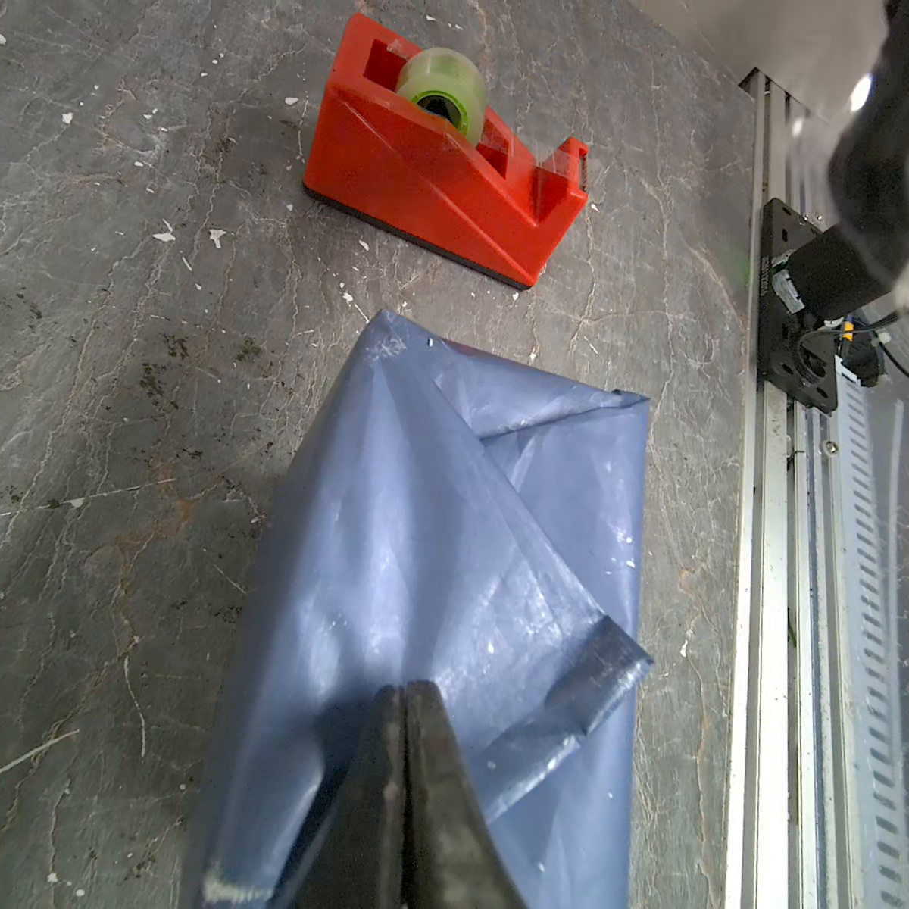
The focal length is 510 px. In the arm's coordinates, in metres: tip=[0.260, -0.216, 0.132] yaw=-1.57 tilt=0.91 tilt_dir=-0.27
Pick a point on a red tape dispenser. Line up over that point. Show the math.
Red tape dispenser: at (435, 180)
Going straight down, the gripper lands at: (305, 689)
Gap right in the image: about 0.047 m
Gap up in the image: about 0.228 m
Image right, in the arm's axes = (cos(yaw), sin(yaw)) = (cos(-1.57), sin(-1.57)) = (0.001, -1.000)
Image up, in the arm's axes = (-sin(yaw), cos(yaw)) = (1.000, 0.001)
Move = gap right * image right + gap up * image up = 0.047 * (0.001, -1.000) + 0.228 * (1.000, 0.001) = (0.228, -0.047) m
Target = tip + move = (0.260, -0.216) + (0.228, -0.047) = (0.488, -0.263) m
Length of the move = sqrt(0.228^2 + (-0.047)^2) = 0.233 m
Lined up already (within 0.02 m)? 0.233 >= 0.02, so no
